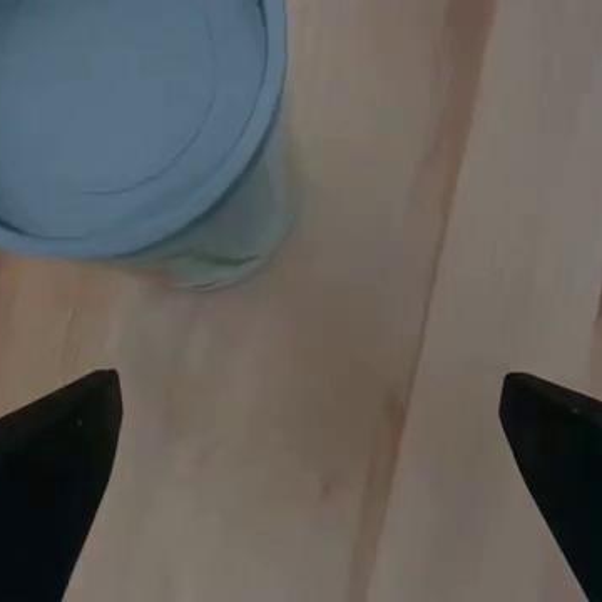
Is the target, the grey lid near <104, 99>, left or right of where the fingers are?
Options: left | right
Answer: left
